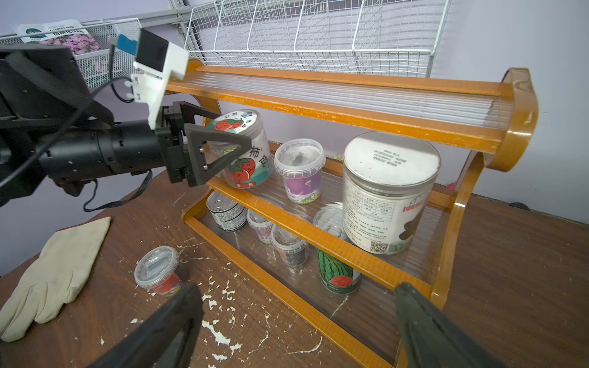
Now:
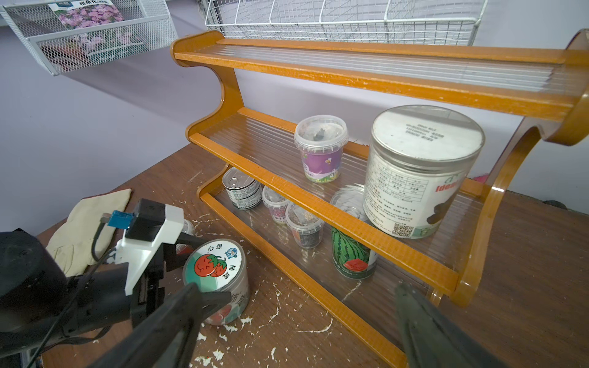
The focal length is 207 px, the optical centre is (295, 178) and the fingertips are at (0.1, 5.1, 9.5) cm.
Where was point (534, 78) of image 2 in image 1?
[477, 110]
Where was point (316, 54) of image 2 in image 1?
[291, 84]
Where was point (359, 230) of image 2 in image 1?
[340, 249]
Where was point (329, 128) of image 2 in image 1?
[307, 151]
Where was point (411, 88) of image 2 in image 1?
[373, 122]
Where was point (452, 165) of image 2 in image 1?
[414, 189]
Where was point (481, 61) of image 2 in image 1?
[434, 92]
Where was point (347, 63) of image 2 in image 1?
[319, 93]
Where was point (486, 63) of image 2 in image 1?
[439, 95]
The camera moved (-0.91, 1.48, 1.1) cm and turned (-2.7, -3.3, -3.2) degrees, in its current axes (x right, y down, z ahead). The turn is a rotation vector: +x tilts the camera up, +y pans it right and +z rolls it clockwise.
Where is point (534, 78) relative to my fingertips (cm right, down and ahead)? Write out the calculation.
Same point in image 1: (477, 110)
Lens distortion: small
Without the rotation = (477, 110) rotated by (2.7, 3.3, 3.2) degrees = (507, 106)
Disparity in y = 106 - 78 = 28 px
Pixels from centre = 106 - 178 = -72 px
Depth = (focal length * move down - pixels from centre * move ahead) / disparity = (207 * 1.48 - (-72) * 1.1) / 28 = (306.36 - (-79.2)) / 28 = 385.56 / 28 = 13.8 cm
Right of the camera ≈ 16.0 cm
Down from the camera ≈ -6.3 cm
From the fingertips = (right, down, depth) - fingertips = (16.0, -6.3, 13.8) - (0.1, 5.1, 9.5) = (15.9, -11.4, 4.3) cm
Is that point where the fingertips would close? no
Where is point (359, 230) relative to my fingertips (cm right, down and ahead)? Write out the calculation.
Same point in image 1: (340, 249)
Lens distortion: small, but non-square pixels can throw off triangulation
Estimated depth ≈ 22.4 cm
Right of the camera ≈ 6.9 cm
Down from the camera ≈ 5.2 cm
From the fingertips = (right, down, depth) - fingertips = (6.9, 5.2, 22.4) - (0.1, 5.1, 9.5) = (6.8, 0.1, 12.9) cm
Is that point where the fingertips would close? no
